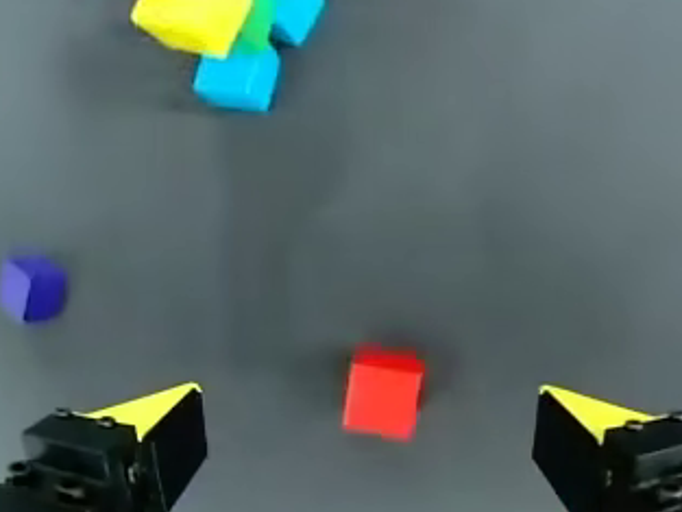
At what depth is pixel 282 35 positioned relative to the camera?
20.8 centimetres

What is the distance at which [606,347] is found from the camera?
0.197 meters

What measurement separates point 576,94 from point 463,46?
62mm

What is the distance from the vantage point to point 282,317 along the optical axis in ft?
0.737

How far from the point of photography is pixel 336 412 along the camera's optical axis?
0.727 ft

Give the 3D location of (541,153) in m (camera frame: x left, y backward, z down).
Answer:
(-0.095, -0.200, -0.048)

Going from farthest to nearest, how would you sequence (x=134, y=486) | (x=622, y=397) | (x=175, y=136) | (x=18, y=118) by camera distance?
1. (x=18, y=118)
2. (x=175, y=136)
3. (x=622, y=397)
4. (x=134, y=486)

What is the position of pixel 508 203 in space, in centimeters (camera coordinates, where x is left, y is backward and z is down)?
(-7.8, -20.4, -2.4)

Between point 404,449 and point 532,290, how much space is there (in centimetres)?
10.1

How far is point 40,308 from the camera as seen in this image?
0.765 ft

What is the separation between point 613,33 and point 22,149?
0.372 meters

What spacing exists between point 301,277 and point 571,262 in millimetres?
131

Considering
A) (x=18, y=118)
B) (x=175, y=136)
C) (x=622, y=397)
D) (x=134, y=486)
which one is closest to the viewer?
(x=134, y=486)

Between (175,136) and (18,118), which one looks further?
(18,118)

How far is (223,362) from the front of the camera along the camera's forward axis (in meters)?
0.231

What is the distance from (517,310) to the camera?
205 mm

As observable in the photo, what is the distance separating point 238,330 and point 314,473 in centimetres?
8.7

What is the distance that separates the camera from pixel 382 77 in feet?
0.696

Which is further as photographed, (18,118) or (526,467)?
(18,118)

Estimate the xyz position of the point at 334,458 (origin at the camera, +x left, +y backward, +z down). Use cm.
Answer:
(0.4, -22.3, 10.6)

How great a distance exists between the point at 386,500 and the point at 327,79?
220 mm

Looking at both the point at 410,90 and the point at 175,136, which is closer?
the point at 410,90

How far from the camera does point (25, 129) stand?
0.833 feet
